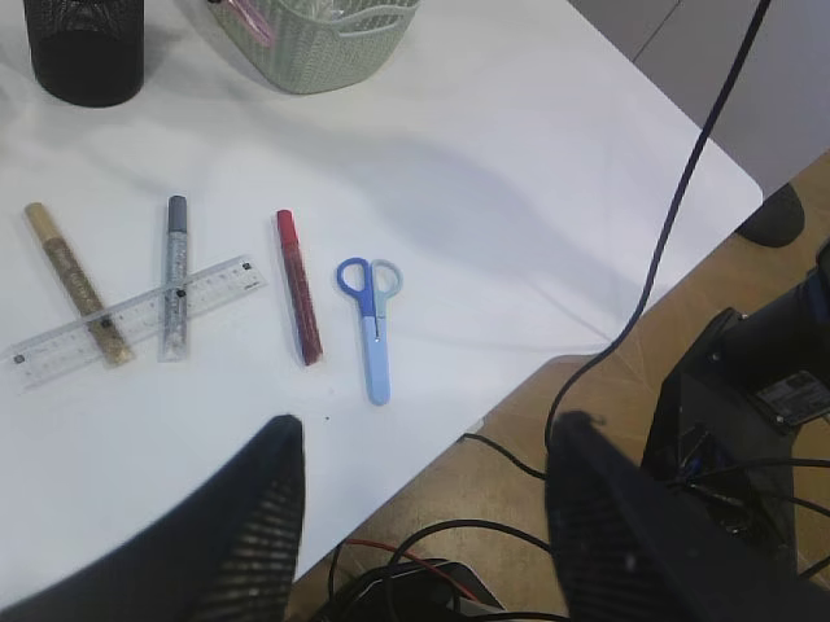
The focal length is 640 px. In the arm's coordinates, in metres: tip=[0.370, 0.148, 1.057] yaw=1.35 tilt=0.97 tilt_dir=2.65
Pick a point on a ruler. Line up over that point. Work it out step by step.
Ruler: at (130, 325)
Going straight down, the gripper lands at: (227, 607)
Offset right in the image ≈ -0.087 m
Offset up in the image ≈ 0.159 m
Image right, in the arm's axes = (cos(yaw), sin(yaw)) = (cos(1.35), sin(1.35)) = (0.219, 0.976)
Image up, in the arm's axes = (-sin(yaw), cos(yaw)) = (-0.976, 0.219)
Move = offset right × image right + offset up × image up = -0.087 × (0.219, 0.976) + 0.159 × (-0.976, 0.219) = (-0.174, -0.050) m
Goal = tip + move = (0.370, 0.148) + (-0.174, -0.050) = (0.196, 0.098) m
Distance to move = √((-0.174)² + (-0.050)²) = 0.181 m
Lined up before moving (within 0.02 m)? 0.181 ≥ 0.02, so no
